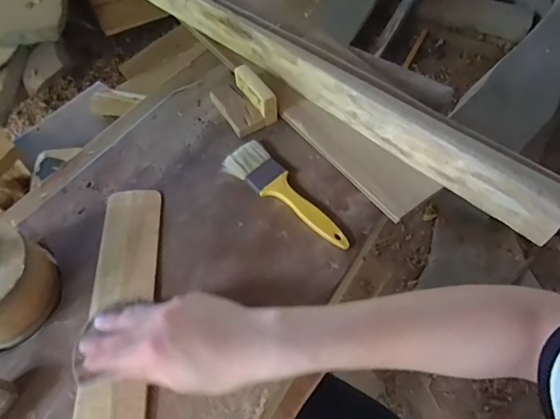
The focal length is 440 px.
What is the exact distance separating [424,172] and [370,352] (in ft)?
0.738

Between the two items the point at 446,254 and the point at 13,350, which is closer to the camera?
the point at 13,350

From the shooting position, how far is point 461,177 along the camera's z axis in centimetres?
47.8

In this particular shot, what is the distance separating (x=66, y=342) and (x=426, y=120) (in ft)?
1.453

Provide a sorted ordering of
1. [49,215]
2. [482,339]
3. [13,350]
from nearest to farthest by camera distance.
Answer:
[482,339], [13,350], [49,215]

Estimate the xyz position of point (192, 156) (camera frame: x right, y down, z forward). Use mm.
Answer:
(-111, -67, 551)

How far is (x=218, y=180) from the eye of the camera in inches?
20.71

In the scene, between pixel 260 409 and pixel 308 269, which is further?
pixel 308 269

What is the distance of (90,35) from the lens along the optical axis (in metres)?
1.712

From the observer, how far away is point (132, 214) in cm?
50.4

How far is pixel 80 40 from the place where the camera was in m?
1.697

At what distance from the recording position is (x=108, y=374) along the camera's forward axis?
1.306 ft

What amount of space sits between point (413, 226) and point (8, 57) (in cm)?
138.8

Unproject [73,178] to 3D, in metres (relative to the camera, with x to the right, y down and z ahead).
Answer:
(-0.254, -0.039, 0.542)

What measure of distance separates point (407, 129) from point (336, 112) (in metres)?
0.098

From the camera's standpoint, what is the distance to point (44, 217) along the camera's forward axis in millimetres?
510

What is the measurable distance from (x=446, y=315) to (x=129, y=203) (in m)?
0.357

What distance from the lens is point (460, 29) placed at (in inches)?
69.43

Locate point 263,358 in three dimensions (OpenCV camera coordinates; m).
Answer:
(-0.013, 0.120, 0.366)

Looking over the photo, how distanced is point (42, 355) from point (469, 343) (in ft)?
1.281

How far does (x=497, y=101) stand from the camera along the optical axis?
148.5cm

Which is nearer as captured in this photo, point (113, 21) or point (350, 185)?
point (350, 185)

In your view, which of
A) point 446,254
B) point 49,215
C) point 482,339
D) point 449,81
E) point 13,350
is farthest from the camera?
point 449,81
